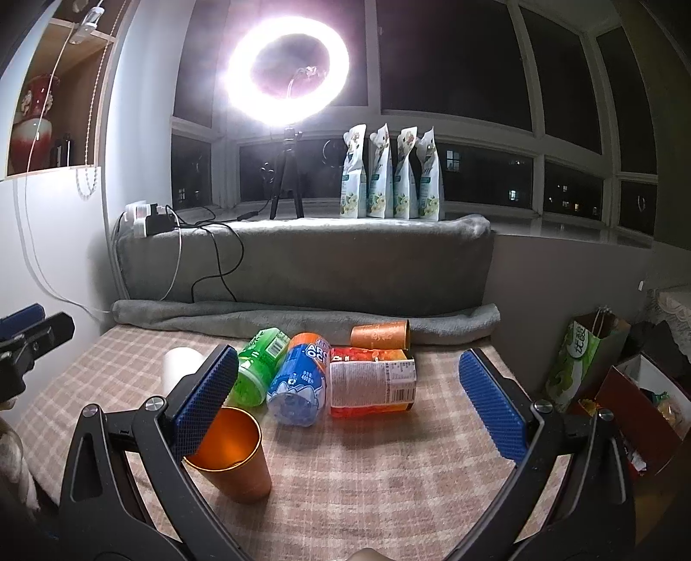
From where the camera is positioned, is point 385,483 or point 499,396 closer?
point 499,396

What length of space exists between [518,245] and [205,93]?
1329mm

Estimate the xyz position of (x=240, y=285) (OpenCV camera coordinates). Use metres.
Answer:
(-0.203, 0.024, 0.481)

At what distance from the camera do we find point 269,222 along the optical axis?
482mm

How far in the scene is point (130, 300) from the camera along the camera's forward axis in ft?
1.518

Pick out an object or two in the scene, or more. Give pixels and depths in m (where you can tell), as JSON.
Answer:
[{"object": "rolled grey blanket", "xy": [302, 322], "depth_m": 0.446}, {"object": "green bottle", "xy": [255, 373], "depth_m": 0.290}, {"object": "ring light", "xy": [287, 65]}, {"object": "orange-labelled bottle", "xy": [374, 384], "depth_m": 0.262}, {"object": "checked cloth", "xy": [389, 475], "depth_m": 0.205}, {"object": "blue bottle", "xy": [298, 386], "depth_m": 0.263}]

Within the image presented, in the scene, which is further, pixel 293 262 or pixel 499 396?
pixel 293 262

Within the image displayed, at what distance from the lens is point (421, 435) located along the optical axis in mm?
255

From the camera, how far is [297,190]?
528 millimetres

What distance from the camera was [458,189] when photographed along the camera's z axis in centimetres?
116.7

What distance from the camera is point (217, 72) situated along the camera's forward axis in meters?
0.915

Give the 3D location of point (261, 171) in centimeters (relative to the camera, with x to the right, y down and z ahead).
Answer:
(-41.7, -49.6, 118.9)

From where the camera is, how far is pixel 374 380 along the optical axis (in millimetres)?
264

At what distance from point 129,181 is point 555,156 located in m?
1.847

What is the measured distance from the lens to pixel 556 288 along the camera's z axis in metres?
0.456

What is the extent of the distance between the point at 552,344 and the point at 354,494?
59.3 centimetres

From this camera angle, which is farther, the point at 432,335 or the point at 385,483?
the point at 432,335

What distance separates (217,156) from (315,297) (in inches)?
39.62
